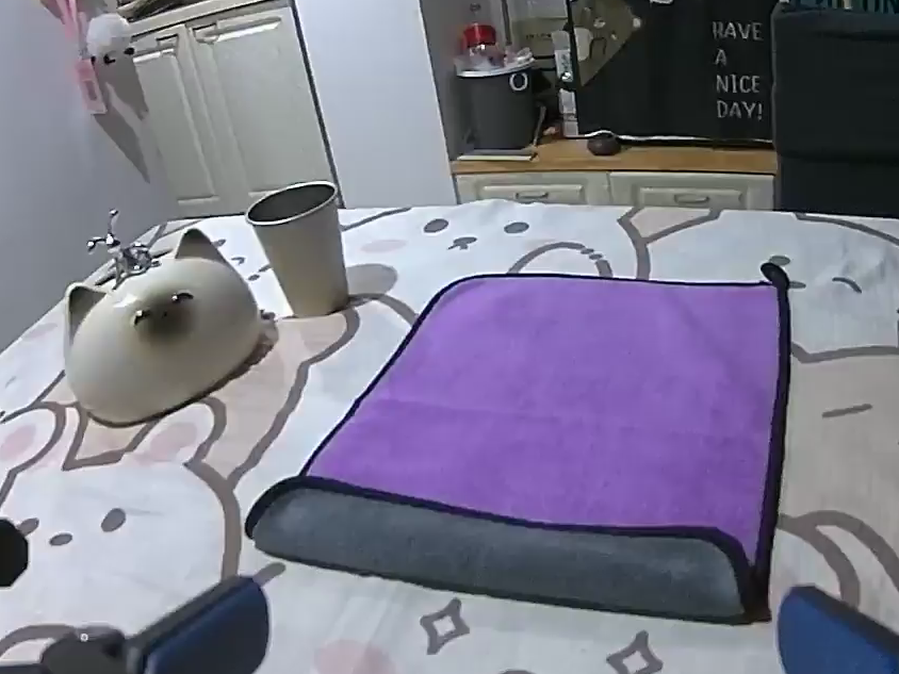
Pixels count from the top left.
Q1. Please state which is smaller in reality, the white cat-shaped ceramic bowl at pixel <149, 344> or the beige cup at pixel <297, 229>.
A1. beige cup

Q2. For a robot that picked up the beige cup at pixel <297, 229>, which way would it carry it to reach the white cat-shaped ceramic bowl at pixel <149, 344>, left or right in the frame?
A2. left

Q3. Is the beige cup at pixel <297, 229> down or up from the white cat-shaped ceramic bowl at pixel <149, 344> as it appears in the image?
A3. up

